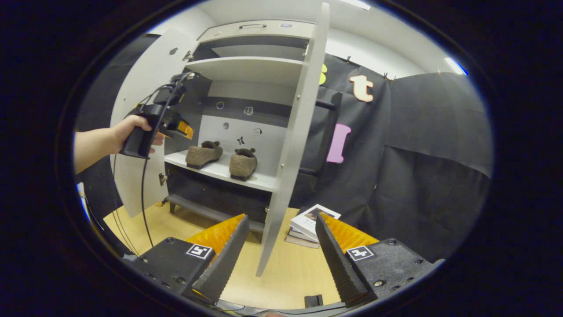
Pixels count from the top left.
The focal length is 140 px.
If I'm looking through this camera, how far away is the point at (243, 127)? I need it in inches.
approximately 26.3 inches
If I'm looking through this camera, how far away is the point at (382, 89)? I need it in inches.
approximately 27.6 inches
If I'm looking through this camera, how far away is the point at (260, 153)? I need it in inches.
approximately 27.5 inches
